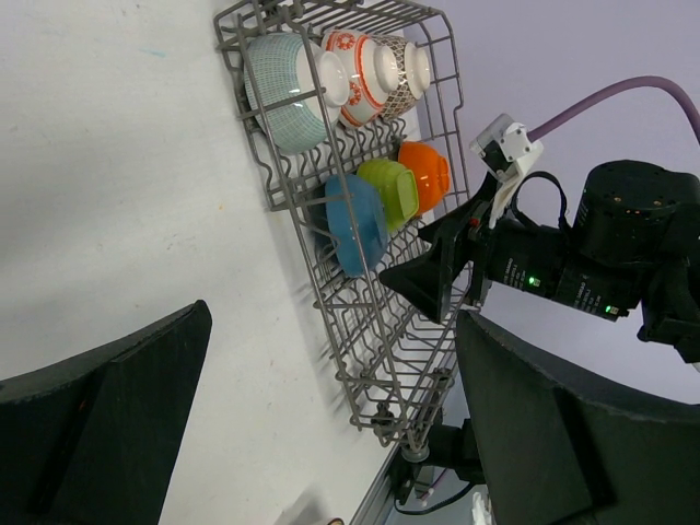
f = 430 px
Q: The orange-and-white bowl at (370, 62) within 870 mm of the fingers' ends?
1. Yes
2. No
A: 1. Yes
Q: How far sideways must you move the gripper to be aligned with the green bowl at (392, 179)?
1. left 55 mm
2. right 55 mm
A: 2. right 55 mm
Q: Current distance from fingertips to the blue bowl at (365, 201)?
1. 315 mm
2. 638 mm
A: 1. 315 mm
Q: Is the teal bowl at (280, 66) found on the right side of the jaws from the camera's view?
1. Yes
2. No
A: 2. No
Q: how far forward must the claw go to be level with the teal bowl at (280, 66)
1. 156 mm
2. 278 mm
A: 2. 278 mm
Q: Would a 600 mm advance of the TCP along its approach vector fall short of the green bowl at (392, 179)?
1. Yes
2. No
A: 2. No
